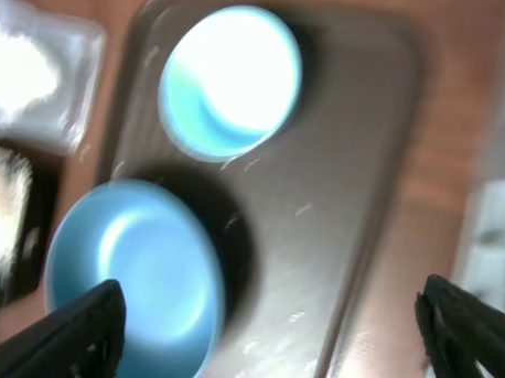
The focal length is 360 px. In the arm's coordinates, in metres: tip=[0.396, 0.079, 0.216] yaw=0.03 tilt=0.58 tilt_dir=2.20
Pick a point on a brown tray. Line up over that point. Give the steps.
Brown tray: at (287, 203)
Spot straight below the gripper: (357, 229)
Gap right in the picture ≈ -0.063 m
Gap up in the picture ≈ 0.021 m
Picture right, in the arm's axes = (cos(yaw), sin(yaw)) = (cos(0.03), sin(0.03)) = (1.000, 0.030)
Picture up, in the arm's axes = (-sin(yaw), cos(yaw)) = (-0.030, 1.000)
Move = gap right · picture right + gap up · picture up = -0.063 · (1.000, 0.030) + 0.021 · (-0.030, 1.000) = (-0.064, 0.019) m
New position = tip + move = (0.396, 0.079) + (-0.064, 0.019) = (0.332, 0.098) m
Length of the move = √((-0.064)² + 0.019²) = 0.067 m
Lined up already (within 0.02 m)? 0.067 ≥ 0.02, so no
